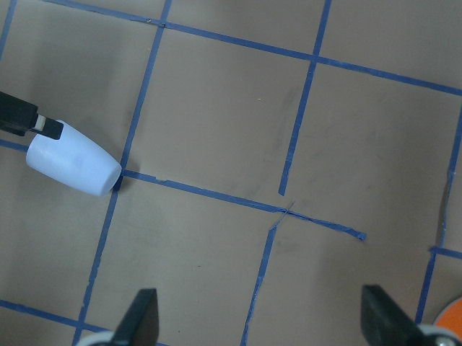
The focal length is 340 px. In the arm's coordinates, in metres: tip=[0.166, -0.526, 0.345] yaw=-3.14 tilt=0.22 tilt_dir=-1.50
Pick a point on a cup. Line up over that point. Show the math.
Cup: pixel (73, 160)
Where the gripper would land: (246, 239)
Gap right in the image ≈ -0.231 m
Gap up in the image ≈ 0.113 m
Image right, in the arm's axes = (cos(yaw), sin(yaw)) = (cos(-3.14), sin(-3.14)) = (-1.000, -0.002)
Image up, in the arm's axes = (-sin(yaw), cos(yaw)) = (0.002, -1.000)
Move = gap right × image right + gap up × image up = -0.231 × (-1.000, -0.002) + 0.113 × (0.002, -1.000) = (0.231, -0.113) m
Goal = tip + move = (0.166, -0.526) + (0.231, -0.113) = (0.397, -0.639) m
Distance to move = √(0.231² + (-0.113)²) = 0.257 m
Lined up before the move (within 0.02 m)? 0.257 ≥ 0.02, so no
